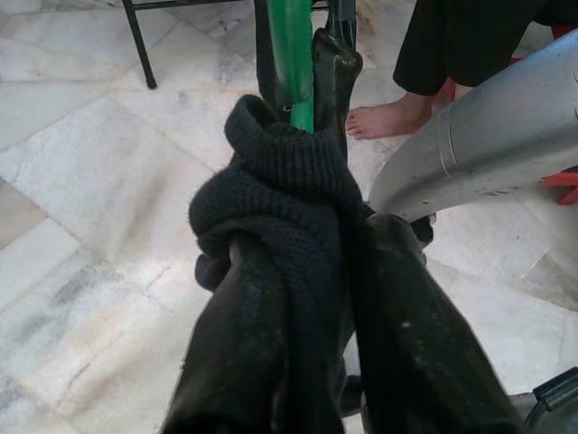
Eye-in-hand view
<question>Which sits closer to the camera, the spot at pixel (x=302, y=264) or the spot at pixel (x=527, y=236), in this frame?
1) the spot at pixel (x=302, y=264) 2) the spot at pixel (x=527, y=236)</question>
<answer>1) the spot at pixel (x=302, y=264)</answer>
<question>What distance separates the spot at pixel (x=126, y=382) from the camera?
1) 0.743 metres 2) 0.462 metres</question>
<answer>1) 0.743 metres</answer>
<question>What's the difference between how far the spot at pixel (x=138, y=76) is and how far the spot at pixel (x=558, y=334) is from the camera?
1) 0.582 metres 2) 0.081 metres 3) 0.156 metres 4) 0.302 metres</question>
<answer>3) 0.156 metres</answer>
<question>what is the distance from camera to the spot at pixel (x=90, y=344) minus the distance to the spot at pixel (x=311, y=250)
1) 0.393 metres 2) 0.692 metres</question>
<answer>2) 0.692 metres</answer>
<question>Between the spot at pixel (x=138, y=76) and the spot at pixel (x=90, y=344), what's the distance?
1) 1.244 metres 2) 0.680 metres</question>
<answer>2) 0.680 metres</answer>
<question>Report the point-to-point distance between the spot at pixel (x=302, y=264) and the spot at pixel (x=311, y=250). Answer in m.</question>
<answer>0.004 metres</answer>
